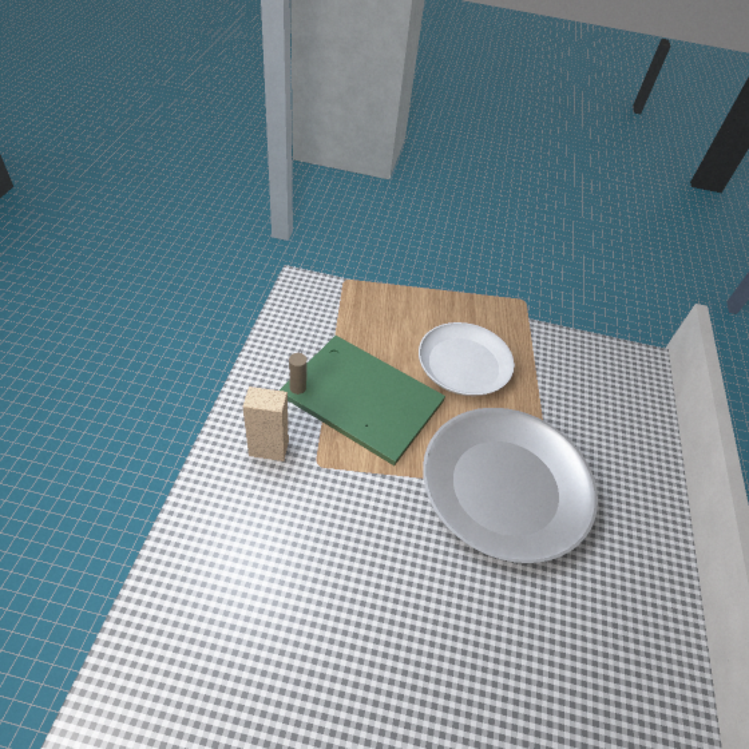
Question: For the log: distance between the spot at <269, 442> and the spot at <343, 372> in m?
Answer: 0.19 metres

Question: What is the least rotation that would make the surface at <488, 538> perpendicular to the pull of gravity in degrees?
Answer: 20°

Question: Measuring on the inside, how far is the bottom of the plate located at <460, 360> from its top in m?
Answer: 0.02 metres

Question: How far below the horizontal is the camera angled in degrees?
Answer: 50°

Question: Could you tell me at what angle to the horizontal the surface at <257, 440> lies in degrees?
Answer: 90°

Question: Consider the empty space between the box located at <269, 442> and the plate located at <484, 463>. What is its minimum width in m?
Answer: 0.20 metres

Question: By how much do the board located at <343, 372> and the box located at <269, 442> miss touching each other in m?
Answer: 0.06 metres

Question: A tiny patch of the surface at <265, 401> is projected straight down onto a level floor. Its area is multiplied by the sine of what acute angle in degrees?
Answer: 89°

